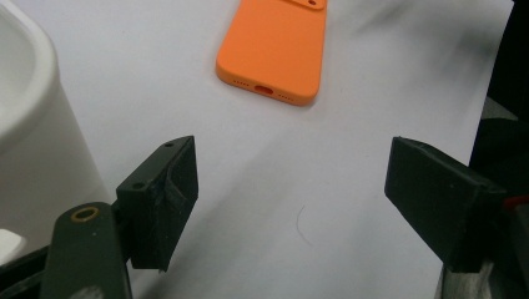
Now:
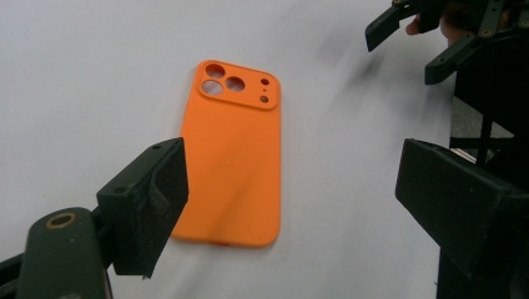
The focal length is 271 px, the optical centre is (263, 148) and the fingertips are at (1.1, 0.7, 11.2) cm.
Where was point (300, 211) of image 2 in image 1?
[337, 90]
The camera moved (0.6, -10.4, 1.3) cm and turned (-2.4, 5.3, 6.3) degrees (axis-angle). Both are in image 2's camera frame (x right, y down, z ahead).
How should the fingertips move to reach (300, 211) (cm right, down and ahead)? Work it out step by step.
Same point in image 1: (337, 90)
Lens distortion: small
Without the rotation = (337, 90) rotated by (2.4, -5.3, -6.3) degrees = (304, 73)
Parallax in y = 73 - 211 = -138 px
Pixels from centre = 73 - 148 = -75 px
Depth = (focal length * move down - pixels from centre * move ahead) / parallax = (271 * (-10.4) - (-75) * 1.3) / (-138) = (-2818.4 - (-97.5)) / (-138) = -2720.9 / (-138) = 19.7 cm
Right of the camera = (x - centre x) * depth / focal length = (300 - 263) * 19.7 / 271 = 2.7 cm
Down from the camera = (y - centre y) * depth / focal length = (211 - 148) * 19.7 / 271 = 4.6 cm
From the fingertips = (right, down, depth) - fingertips = (2.7, 4.6, 19.7) - (1.1, 0.7, 11.2) = (1.6, 3.9, 8.5) cm
Between the fingers? no
